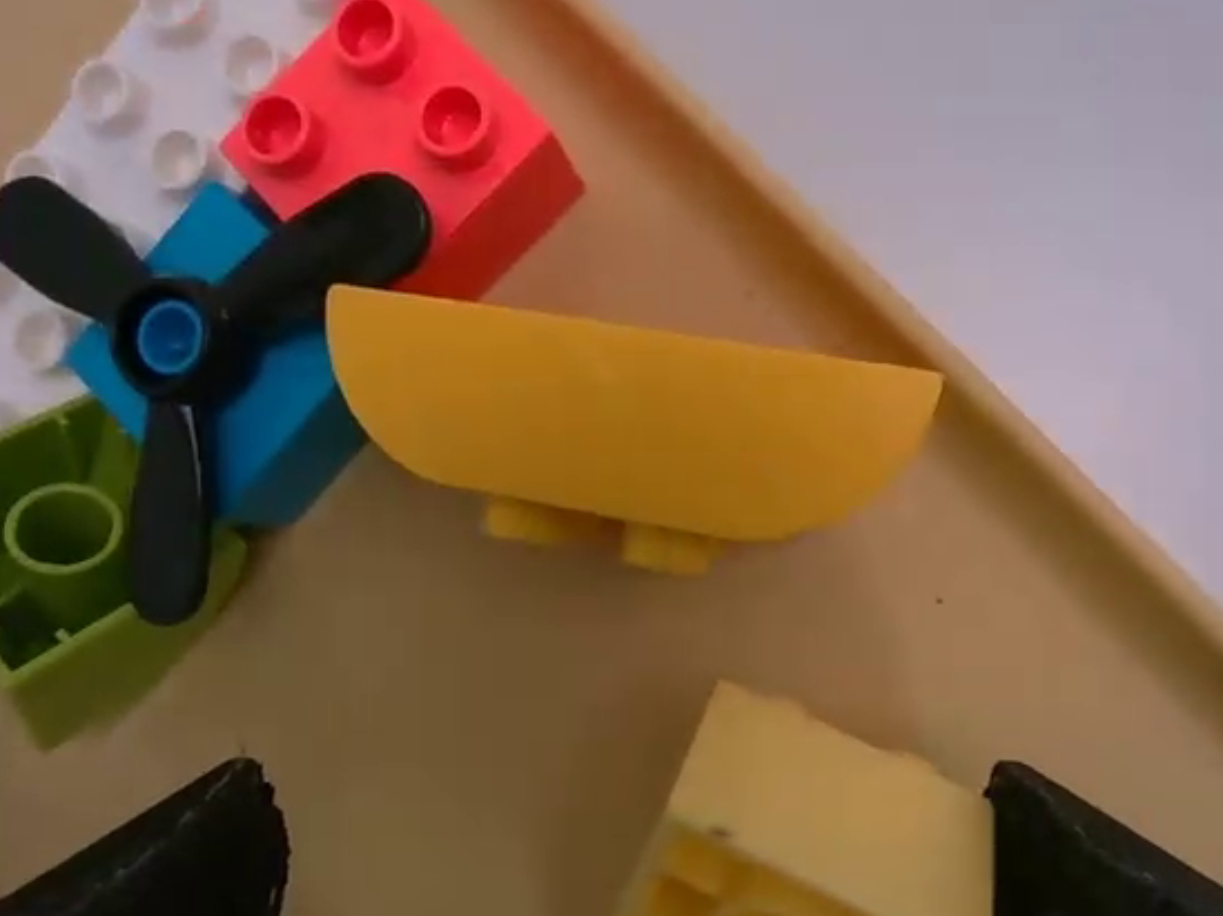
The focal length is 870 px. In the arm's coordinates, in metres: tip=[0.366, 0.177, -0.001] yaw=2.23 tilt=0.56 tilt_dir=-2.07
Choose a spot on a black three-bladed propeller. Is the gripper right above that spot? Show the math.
Black three-bladed propeller: pixel (177, 400)
Spot straight below the gripper: (665, 757)
Offset right in the image ≈ -0.053 m
Offset up in the image ≈ 0.047 m
Image right, in the arm's axes = (cos(yaw), sin(yaw)) = (cos(2.23), sin(2.23)) = (-0.612, 0.790)
Image up, in the arm's axes = (-sin(yaw), cos(yaw)) = (-0.790, -0.612)
Move = offset right * image right + offset up * image up = -0.053 * (-0.612, 0.790) + 0.047 * (-0.790, -0.612) = (-0.005, -0.071) m
Target = tip + move = (0.366, 0.177) + (-0.005, -0.071) = (0.361, 0.106) m
Length of the move = sqrt((-0.005)^2 + (-0.071)^2) = 0.071 m
Lined up (within 0.02 m)? 0.071 >= 0.02, so no
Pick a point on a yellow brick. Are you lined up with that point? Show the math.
Yellow brick: pixel (809, 825)
Spot straight below the gripper: (665, 757)
Offset right in the image ≈ 0.020 m
Offset up in the image ≈ 0.003 m
Image right, in the arm's axes = (cos(yaw), sin(yaw)) = (cos(2.23), sin(2.23)) = (-0.612, 0.790)
Image up, in the arm's axes = (-sin(yaw), cos(yaw)) = (-0.790, -0.612)
Move = offset right * image right + offset up * image up = 0.020 * (-0.612, 0.790) + 0.003 * (-0.790, -0.612) = (-0.015, 0.014) m
Target = tip + move = (0.366, 0.177) + (-0.015, 0.014) = (0.351, 0.191) m
Length of the move = sqrt((-0.015)^2 + 0.014^2) = 0.021 m
Lined up (within 0.02 m)? 0.021 >= 0.02, so no
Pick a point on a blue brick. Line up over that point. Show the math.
Blue brick: pixel (288, 431)
Spot straight below the gripper: (665, 757)
Offset right in the image ≈ -0.043 m
Offset up in the image ≈ 0.044 m
Image right, in the arm's axes = (cos(yaw), sin(yaw)) = (cos(2.23), sin(2.23)) = (-0.612, 0.790)
Image up, in the arm's axes = (-sin(yaw), cos(yaw)) = (-0.790, -0.612)
Move = offset right * image right + offset up * image up = -0.043 * (-0.612, 0.790) + 0.044 * (-0.790, -0.612) = (-0.008, -0.061) m
Target = tip + move = (0.366, 0.177) + (-0.008, -0.061) = (0.358, 0.116) m
Length of the move = sqrt((-0.008)^2 + (-0.061)^2) = 0.062 m
Lined up before moving (within 0.02 m)? 0.062 >= 0.02, so no
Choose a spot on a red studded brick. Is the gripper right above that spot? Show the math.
Red studded brick: pixel (422, 134)
Spot straight below the gripper: (665, 757)
Offset right in the image ≈ -0.023 m
Offset up in the image ≈ 0.078 m
Image right, in the arm's axes = (cos(yaw), sin(yaw)) = (cos(2.23), sin(2.23)) = (-0.612, 0.790)
Image up, in the arm's axes = (-sin(yaw), cos(yaw)) = (-0.790, -0.612)
Move = offset right * image right + offset up * image up = -0.023 * (-0.612, 0.790) + 0.078 * (-0.790, -0.612) = (-0.048, -0.066) m
Target = tip + move = (0.366, 0.177) + (-0.048, -0.066) = (0.318, 0.111) m
Length of the move = sqrt((-0.048)^2 + (-0.066)^2) = 0.082 m
Lined up (within 0.02 m)? 0.082 >= 0.02, so no
